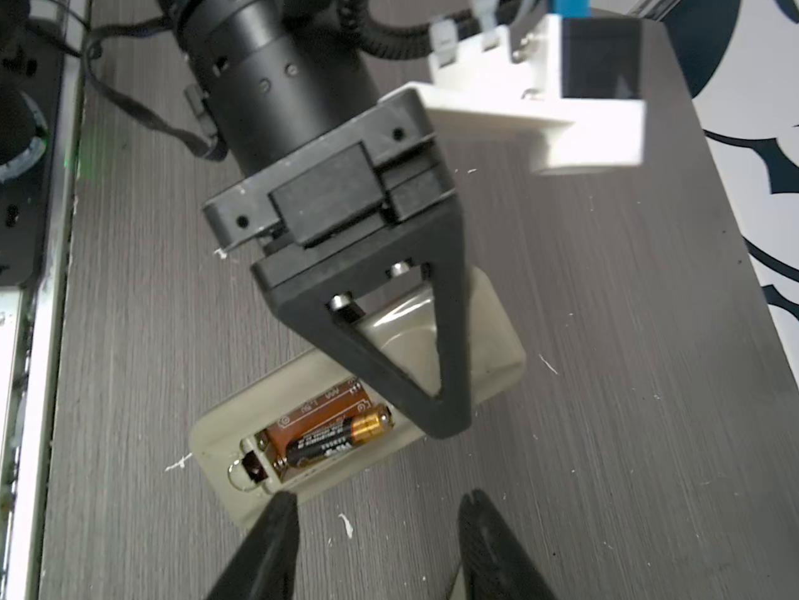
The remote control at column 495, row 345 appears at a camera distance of 157mm.
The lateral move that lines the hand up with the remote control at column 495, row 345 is 44mm right.
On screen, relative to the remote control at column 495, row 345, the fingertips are lower.
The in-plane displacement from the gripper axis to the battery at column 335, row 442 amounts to 16mm left and 36mm down.
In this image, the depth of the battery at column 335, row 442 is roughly 157mm.
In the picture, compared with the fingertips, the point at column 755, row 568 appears lower.
